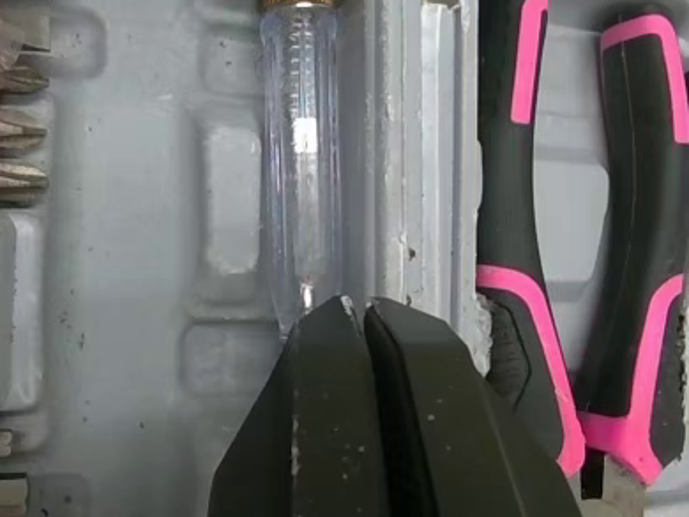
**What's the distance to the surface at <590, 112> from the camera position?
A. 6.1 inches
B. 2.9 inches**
A

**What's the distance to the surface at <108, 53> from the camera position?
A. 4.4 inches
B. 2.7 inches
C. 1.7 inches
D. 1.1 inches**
A

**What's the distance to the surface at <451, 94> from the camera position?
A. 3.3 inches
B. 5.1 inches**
B

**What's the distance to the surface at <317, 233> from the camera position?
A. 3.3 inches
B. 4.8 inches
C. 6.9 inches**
B

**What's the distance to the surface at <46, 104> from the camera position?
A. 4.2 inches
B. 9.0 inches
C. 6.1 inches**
A

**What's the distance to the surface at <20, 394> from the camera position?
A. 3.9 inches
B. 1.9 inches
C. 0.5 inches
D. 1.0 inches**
A

